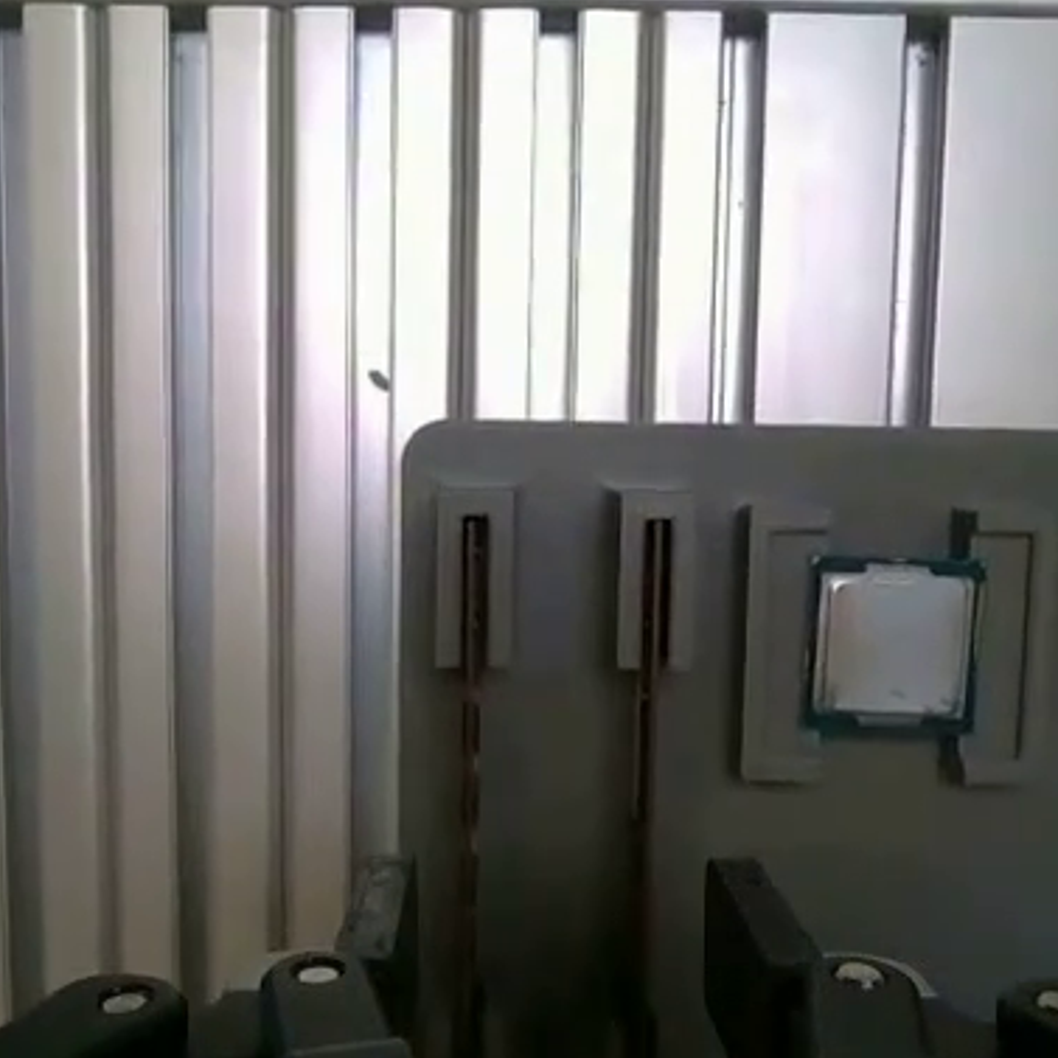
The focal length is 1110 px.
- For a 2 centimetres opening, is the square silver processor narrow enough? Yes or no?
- no
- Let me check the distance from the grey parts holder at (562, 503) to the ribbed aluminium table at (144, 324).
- 10.0 centimetres
